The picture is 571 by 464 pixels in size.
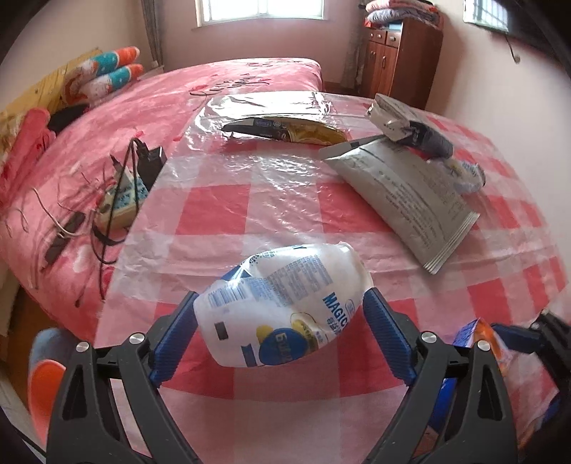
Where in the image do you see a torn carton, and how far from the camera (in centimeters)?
(403, 125), 16.3 centimeters

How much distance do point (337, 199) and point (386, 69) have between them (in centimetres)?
168.0

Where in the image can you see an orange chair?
[46,385]

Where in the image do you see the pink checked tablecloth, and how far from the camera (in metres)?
[285,211], 0.169 metres

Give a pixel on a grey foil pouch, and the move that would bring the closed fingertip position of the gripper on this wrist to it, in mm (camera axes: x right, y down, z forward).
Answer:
[403,192], offset (96, -67, 22)

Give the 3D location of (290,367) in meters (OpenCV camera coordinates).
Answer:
(0.005, 0.073, 0.103)

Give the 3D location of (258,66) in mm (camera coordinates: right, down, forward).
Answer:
(-131, -912, 940)

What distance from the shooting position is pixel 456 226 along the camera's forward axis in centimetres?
14.3

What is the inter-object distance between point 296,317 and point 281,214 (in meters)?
0.09

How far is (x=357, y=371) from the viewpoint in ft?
0.33

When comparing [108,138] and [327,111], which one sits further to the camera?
[108,138]

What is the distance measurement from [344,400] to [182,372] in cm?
9.2

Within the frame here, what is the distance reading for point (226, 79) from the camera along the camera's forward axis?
0.76m

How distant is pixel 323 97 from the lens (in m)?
0.33

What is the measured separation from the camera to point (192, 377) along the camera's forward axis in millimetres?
97

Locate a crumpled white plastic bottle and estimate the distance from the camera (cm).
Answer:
(285, 306), 9.6 cm

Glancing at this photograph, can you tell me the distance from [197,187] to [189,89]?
2.657ft

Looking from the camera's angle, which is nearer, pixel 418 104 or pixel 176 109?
pixel 176 109

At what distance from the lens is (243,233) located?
6.18 inches

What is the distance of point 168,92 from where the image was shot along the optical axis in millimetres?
730

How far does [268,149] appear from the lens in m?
0.22
